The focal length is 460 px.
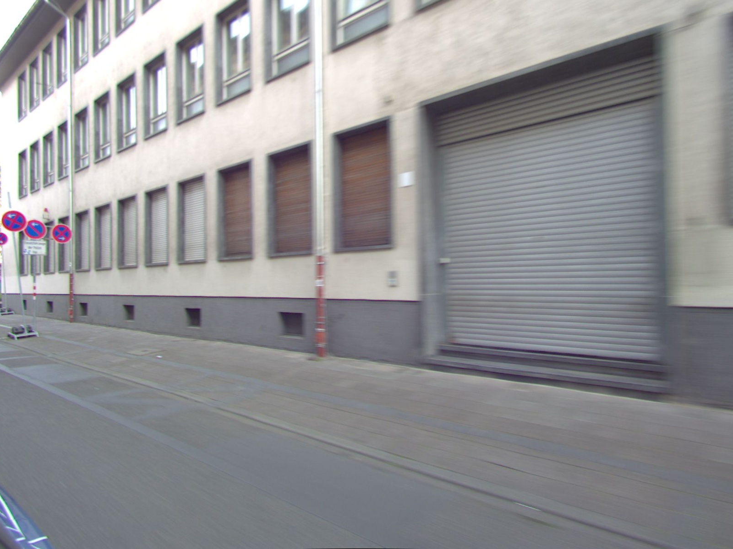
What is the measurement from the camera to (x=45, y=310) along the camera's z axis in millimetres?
18289

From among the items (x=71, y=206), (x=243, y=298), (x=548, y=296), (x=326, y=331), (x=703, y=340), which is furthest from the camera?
(x=71, y=206)

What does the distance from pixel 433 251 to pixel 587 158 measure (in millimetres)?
2332

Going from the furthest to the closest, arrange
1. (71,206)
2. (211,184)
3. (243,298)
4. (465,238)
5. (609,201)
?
(71,206) → (211,184) → (243,298) → (465,238) → (609,201)

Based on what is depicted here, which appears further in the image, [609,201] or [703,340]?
[609,201]

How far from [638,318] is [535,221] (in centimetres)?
167

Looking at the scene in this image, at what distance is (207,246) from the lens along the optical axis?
10.5 m

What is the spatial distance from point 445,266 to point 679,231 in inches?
120

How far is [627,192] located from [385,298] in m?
3.54

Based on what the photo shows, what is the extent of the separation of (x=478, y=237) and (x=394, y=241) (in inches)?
49.9

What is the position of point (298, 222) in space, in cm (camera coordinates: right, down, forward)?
(-131, -98, 875)

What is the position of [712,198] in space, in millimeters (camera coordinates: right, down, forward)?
(3453, -742, 4583)

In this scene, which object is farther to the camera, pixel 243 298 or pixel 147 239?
pixel 147 239

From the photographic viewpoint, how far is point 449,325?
22.6 feet

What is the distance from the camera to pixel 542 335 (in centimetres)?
600

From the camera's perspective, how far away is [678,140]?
4.75 meters

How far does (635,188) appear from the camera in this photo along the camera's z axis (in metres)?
5.34

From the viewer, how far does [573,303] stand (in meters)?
5.77

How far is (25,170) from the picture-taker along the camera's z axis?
65.7ft

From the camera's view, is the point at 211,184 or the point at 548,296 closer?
the point at 548,296

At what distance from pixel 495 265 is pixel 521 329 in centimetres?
92

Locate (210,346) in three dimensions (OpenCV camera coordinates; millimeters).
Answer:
(-3429, 1535, 10081)

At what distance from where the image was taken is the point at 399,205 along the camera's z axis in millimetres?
7049
